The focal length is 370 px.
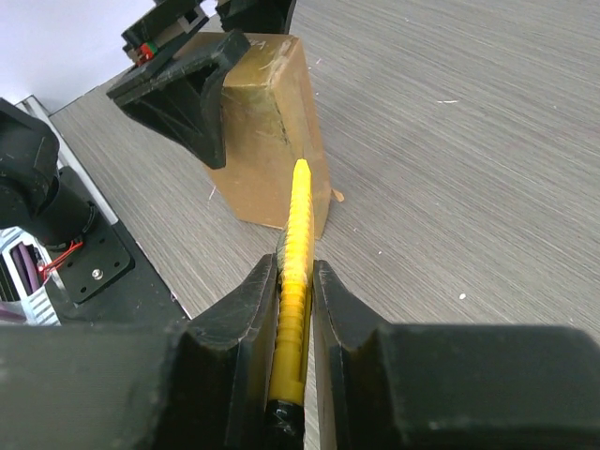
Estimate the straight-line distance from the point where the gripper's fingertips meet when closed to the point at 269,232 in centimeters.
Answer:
23.1

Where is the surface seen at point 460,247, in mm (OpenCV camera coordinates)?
(147, 21, 337)

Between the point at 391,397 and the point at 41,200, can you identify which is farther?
the point at 41,200

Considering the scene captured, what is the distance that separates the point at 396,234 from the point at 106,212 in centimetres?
33.0

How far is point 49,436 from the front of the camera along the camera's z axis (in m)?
0.028

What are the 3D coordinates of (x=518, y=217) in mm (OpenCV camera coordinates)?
(204, -6, 342)

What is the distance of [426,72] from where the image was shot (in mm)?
461

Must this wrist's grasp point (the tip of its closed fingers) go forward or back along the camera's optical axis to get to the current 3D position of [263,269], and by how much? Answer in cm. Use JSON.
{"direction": "back", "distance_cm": 2.2}

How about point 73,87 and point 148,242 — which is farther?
point 73,87

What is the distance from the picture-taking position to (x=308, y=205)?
0.483 feet

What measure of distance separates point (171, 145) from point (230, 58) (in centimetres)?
31.4

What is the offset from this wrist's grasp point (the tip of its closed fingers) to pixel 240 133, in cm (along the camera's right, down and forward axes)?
(-4.0, -8.2, 10.7)

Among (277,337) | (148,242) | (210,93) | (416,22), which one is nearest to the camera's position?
(277,337)

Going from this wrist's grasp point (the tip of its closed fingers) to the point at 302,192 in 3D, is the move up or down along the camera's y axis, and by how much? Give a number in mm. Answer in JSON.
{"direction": "up", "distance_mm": 31}

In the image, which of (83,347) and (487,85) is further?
(487,85)

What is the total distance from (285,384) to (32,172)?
0.327 metres

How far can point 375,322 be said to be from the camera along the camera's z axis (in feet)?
0.271

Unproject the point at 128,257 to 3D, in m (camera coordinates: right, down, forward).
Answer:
(-0.179, 0.034, 0.380)

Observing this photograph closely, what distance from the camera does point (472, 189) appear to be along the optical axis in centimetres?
36.5

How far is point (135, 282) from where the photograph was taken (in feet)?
1.220

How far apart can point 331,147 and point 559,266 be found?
0.822 ft

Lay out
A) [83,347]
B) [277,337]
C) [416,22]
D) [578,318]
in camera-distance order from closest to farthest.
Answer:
[83,347] < [277,337] < [578,318] < [416,22]

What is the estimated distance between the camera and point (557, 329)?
1.36 inches

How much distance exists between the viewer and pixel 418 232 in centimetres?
35.2

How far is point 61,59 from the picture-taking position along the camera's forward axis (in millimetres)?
577

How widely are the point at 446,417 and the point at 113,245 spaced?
41.9cm

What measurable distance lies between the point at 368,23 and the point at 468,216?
0.344 meters
